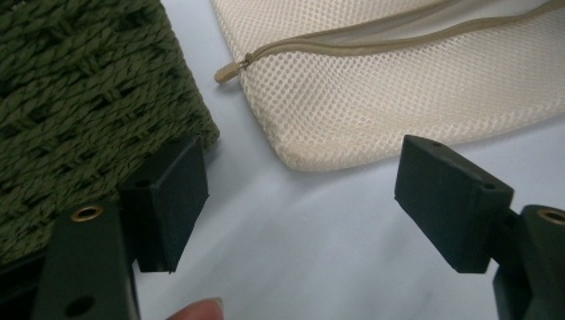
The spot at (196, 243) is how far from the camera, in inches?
5in
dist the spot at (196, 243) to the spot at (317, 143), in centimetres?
8cm
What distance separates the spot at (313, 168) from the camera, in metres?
0.14m
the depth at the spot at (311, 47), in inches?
6in
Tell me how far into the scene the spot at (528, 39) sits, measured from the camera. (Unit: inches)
7in
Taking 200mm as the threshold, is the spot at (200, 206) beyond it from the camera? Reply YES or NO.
NO
